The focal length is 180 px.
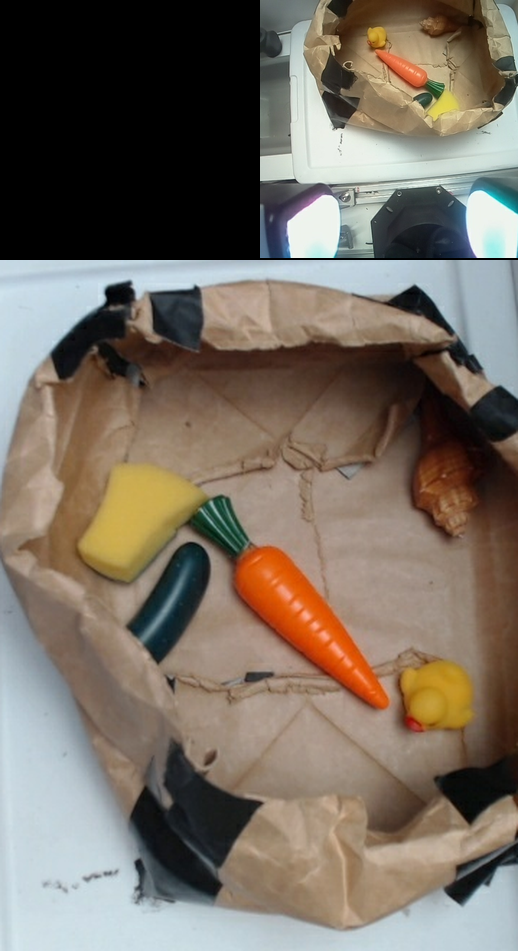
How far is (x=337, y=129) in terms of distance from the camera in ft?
0.98

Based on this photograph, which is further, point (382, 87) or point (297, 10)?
point (297, 10)

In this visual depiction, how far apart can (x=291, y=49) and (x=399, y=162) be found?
286 mm

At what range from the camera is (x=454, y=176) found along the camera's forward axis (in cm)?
27.5

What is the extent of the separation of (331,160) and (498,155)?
0.27 meters

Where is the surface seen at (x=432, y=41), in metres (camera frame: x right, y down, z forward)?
(0.075, -0.151, 0.298)

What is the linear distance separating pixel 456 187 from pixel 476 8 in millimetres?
259

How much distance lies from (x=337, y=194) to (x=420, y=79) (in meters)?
0.23

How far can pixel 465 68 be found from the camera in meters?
0.29

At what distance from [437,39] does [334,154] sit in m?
0.26

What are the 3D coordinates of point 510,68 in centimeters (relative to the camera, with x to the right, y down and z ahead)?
(13.5, -6.7, 18.5)

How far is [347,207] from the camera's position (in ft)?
0.93

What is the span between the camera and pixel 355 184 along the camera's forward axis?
289 mm

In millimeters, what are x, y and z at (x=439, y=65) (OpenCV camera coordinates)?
(85, -106, 293)

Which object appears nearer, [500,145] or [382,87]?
[382,87]

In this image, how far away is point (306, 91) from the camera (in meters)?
0.31

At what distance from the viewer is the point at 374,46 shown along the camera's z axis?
300mm

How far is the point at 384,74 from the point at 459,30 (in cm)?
14.6

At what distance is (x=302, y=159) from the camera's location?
11.77 inches

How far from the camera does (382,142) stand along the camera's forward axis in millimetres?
289
